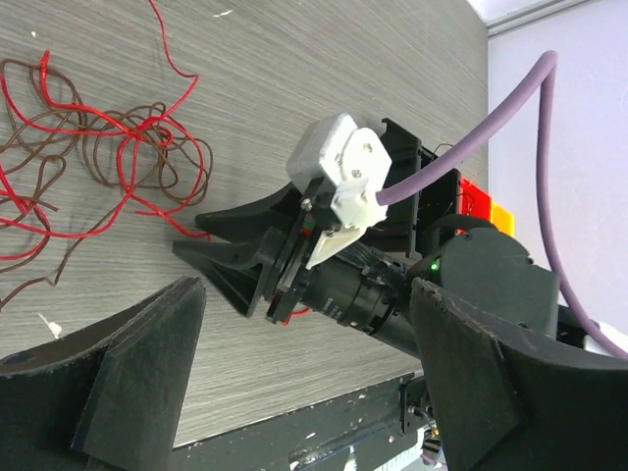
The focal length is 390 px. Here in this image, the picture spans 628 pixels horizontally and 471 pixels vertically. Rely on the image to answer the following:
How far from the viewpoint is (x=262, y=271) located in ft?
0.745

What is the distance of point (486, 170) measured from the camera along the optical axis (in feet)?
2.708

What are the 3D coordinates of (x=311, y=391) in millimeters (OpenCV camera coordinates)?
(-4, 165, 412)

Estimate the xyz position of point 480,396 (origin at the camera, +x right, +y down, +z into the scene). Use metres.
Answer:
(0.038, 0.037, 0.088)

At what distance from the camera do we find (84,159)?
25.7 centimetres

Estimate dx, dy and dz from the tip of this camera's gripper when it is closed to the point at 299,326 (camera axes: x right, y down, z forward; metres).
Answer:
(-0.013, 0.074, 0.254)

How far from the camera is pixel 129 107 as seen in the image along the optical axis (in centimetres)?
28.2

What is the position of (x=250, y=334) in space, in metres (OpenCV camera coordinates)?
(-0.060, 0.089, 0.357)

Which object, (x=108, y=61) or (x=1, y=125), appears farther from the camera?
(x=108, y=61)

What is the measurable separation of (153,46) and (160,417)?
0.288 metres

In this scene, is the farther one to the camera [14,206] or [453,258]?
[14,206]

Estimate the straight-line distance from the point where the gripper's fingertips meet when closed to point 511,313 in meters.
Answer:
0.102

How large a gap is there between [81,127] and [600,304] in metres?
0.854

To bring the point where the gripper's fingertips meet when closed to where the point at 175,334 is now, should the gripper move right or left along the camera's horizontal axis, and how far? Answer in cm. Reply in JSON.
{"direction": "left", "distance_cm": 3.9}

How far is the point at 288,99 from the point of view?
40.1 centimetres

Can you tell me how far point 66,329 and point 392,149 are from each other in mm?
373

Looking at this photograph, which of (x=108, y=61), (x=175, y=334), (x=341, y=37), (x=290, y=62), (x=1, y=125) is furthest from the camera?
(x=341, y=37)

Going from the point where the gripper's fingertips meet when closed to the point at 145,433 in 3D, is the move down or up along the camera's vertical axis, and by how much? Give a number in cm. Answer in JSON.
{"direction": "down", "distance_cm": 3.1}

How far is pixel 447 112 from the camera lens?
2.242 feet

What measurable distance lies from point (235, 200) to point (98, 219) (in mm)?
116

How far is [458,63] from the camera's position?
2.389 feet

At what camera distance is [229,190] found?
1.129 feet

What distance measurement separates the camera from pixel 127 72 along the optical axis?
0.923ft

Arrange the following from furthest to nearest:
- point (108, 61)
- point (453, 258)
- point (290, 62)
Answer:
point (290, 62) → point (108, 61) → point (453, 258)

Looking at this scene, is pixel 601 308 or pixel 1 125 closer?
pixel 1 125

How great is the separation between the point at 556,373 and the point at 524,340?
0.083ft

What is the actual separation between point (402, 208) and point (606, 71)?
2.051 ft
